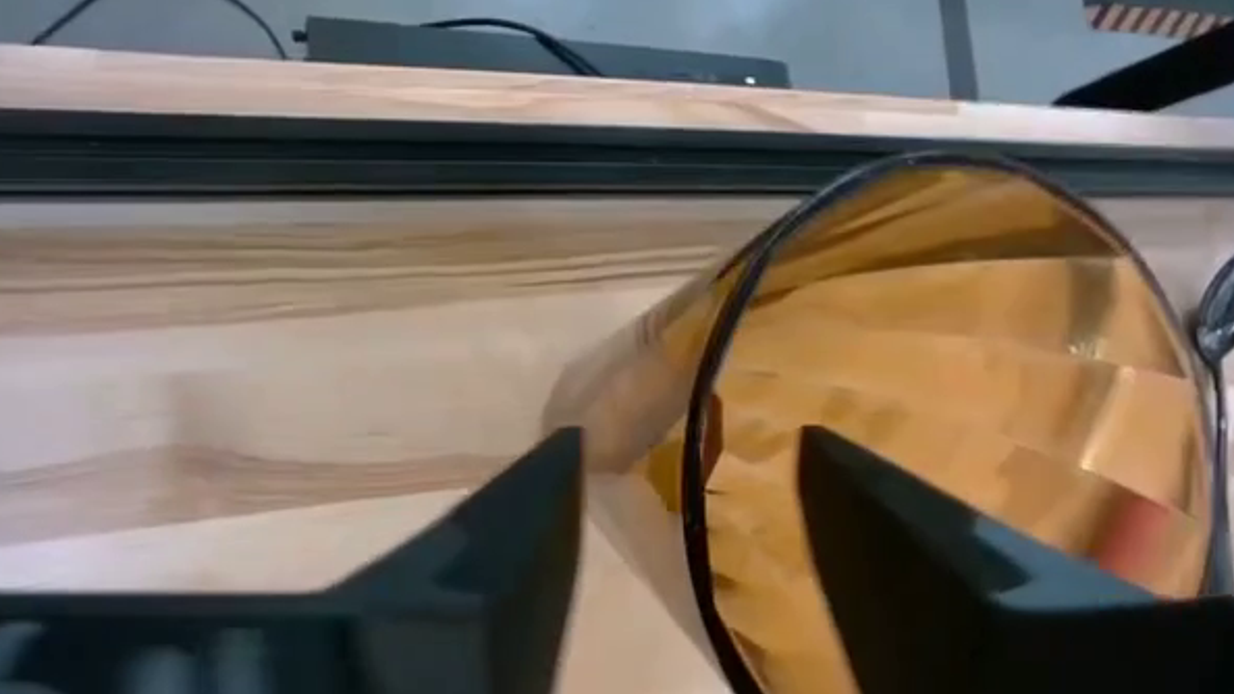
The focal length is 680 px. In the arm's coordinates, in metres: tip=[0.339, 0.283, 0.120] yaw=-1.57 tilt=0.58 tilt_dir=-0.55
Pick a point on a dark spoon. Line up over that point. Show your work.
Dark spoon: at (1230, 298)
Spot straight below the gripper: (547, 447)
Gap right in the image ≈ 0.334 m
Gap up in the image ≈ 0.070 m
Image right, in the arm's axes = (cos(yaw), sin(yaw)) = (cos(-1.57), sin(-1.57)) = (0.001, -1.000)
Image up, in the arm's axes = (-sin(yaw), cos(yaw)) = (1.000, 0.001)
Move = gap right × image right + gap up × image up = 0.334 × (0.001, -1.000) + 0.070 × (1.000, 0.001) = (0.070, -0.334) m
New position = tip + move = (0.339, 0.283) + (0.070, -0.334) = (0.409, -0.051) m
Length of the move = √(0.070² + (-0.334)²) = 0.341 m
Lined up before moving (within 0.02 m)? 0.341 ≥ 0.02, so no
